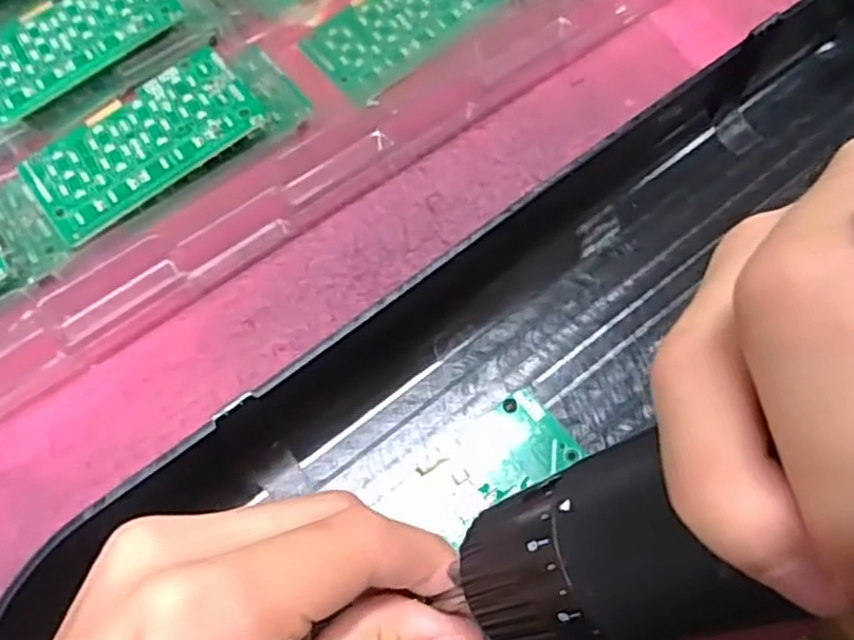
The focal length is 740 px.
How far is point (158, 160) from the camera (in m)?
0.30
